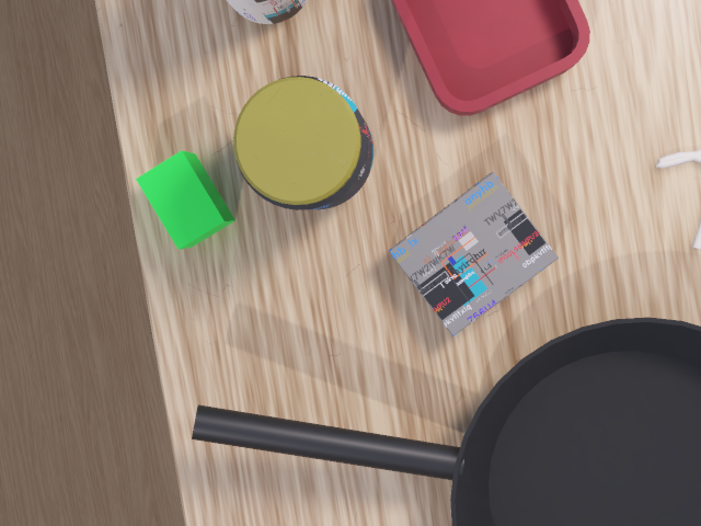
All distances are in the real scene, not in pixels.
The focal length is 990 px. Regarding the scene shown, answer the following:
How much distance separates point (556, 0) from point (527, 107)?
0.236ft

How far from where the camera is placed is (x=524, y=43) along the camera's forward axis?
65.1 centimetres

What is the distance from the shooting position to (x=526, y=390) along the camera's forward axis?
0.658 m

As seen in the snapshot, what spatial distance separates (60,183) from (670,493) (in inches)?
47.66

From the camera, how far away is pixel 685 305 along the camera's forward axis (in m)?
0.656

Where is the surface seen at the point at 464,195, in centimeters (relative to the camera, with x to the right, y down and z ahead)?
(7.4, -4.3, 63.4)

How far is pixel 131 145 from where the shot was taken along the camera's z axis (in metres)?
0.675

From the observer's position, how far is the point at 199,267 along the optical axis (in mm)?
677

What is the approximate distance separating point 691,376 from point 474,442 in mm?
153

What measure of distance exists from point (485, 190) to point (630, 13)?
0.153 m

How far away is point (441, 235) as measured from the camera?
63.7cm

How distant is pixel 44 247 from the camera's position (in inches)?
63.91

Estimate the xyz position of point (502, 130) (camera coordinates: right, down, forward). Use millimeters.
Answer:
(101, -88, 658)

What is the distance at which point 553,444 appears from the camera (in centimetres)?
66.3

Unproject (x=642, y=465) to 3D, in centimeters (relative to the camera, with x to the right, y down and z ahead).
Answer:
(19.5, 13.5, 66.0)

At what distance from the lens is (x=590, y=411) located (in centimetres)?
66.0

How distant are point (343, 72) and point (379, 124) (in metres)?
0.042

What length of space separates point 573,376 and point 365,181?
0.191 metres
